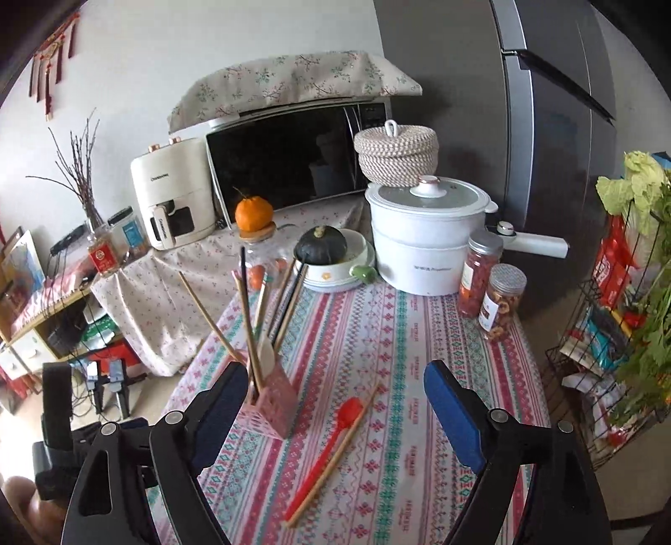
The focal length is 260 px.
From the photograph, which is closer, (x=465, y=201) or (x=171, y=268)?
(x=465, y=201)

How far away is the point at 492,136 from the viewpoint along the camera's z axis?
430mm

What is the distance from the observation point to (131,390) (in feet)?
2.332

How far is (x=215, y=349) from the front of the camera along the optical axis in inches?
16.84

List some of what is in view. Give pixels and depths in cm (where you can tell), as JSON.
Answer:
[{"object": "white pot", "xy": [428, 235], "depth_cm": 37.0}, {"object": "glass jar", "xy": [262, 262]}, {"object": "bowl", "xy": [336, 271], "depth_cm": 46.3}, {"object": "wooden chopstick", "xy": [343, 448], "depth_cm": 27.2}]

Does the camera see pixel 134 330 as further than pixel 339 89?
Yes

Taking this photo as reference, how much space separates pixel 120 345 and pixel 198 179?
0.704 m

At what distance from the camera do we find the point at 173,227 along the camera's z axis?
1.870 feet

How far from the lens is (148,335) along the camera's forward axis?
63.1cm

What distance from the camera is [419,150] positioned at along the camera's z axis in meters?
0.375

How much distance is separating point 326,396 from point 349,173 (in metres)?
0.526

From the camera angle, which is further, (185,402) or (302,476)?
(185,402)

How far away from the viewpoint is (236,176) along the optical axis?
1.700 ft

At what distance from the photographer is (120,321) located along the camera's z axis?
616mm

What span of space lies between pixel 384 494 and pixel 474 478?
106mm

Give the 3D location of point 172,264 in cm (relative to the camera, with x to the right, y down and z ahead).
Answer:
(-45.9, -8.4, 61.5)

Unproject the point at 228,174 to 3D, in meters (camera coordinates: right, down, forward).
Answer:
(-0.249, -0.276, 0.508)

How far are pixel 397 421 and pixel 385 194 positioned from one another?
0.366 meters
